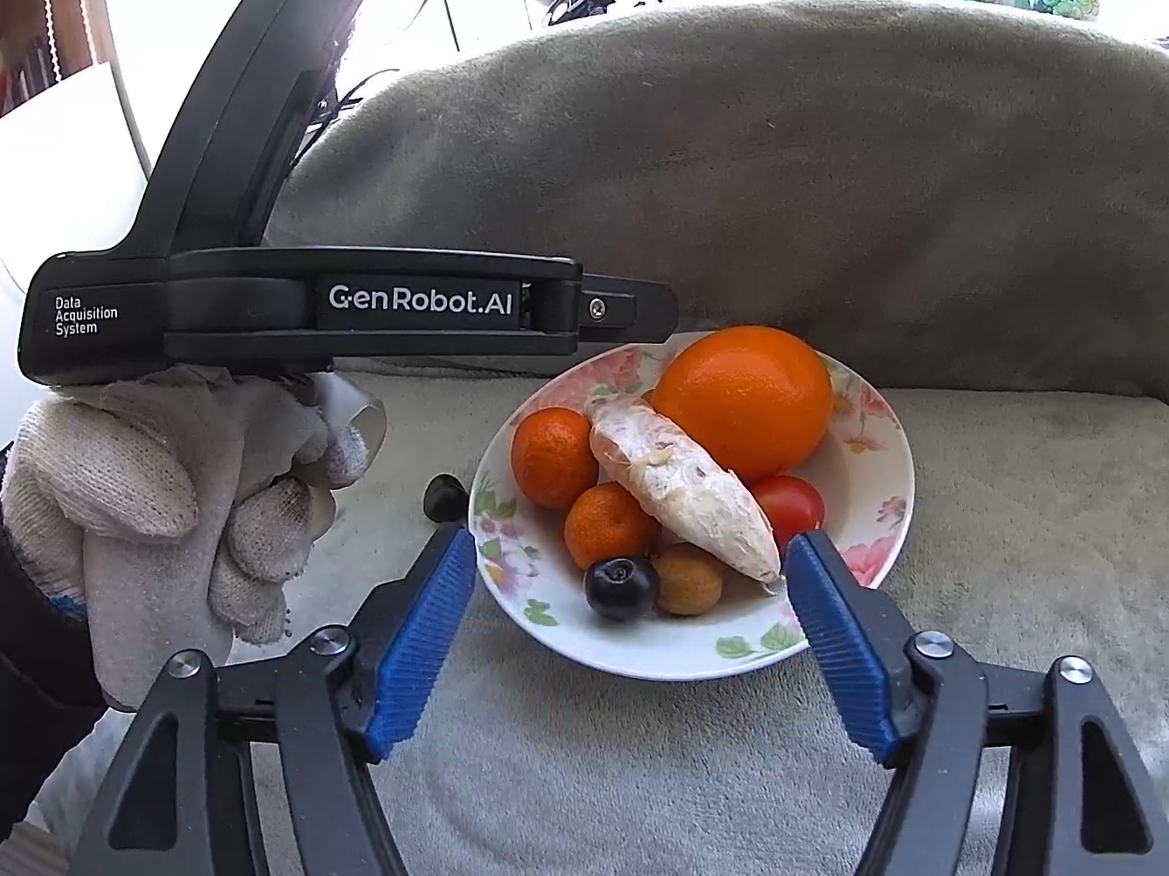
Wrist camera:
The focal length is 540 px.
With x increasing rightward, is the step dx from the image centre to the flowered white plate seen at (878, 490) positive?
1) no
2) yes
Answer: 2) yes
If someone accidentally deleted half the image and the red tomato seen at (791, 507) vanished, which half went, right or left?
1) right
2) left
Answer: 1) right
